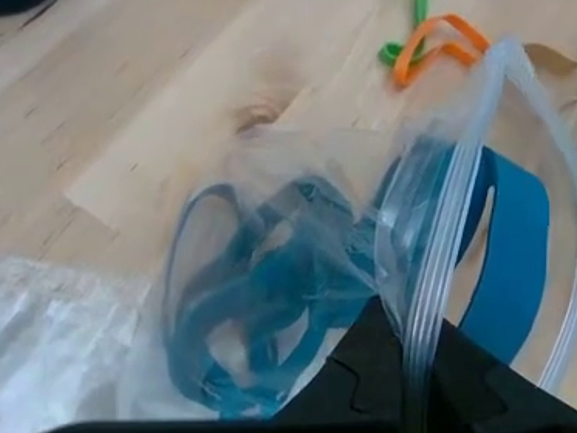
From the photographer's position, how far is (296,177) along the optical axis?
224 millimetres

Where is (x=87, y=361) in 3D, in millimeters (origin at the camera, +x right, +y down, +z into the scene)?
(-71, 52, 186)

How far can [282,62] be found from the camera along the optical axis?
0.243 m

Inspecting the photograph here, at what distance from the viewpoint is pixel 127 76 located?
22.4 centimetres

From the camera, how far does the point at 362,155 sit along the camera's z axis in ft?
0.781

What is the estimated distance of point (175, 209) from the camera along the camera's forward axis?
211mm

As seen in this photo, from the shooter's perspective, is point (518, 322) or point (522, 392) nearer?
point (522, 392)

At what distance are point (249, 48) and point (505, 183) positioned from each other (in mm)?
161

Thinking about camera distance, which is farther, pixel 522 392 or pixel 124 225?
pixel 124 225

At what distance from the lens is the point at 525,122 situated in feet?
0.886

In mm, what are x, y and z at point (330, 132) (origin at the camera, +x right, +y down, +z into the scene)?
(20, -39, 237)

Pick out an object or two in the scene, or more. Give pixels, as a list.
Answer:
- clear plastic zip bag (320, 263)

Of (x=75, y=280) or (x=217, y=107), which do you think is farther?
(x=217, y=107)

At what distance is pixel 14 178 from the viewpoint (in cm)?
20.2

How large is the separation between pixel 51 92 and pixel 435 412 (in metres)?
0.201

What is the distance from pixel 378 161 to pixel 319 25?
76 millimetres

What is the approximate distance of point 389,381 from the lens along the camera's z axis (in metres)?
0.066

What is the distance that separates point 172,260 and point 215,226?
0.86 inches
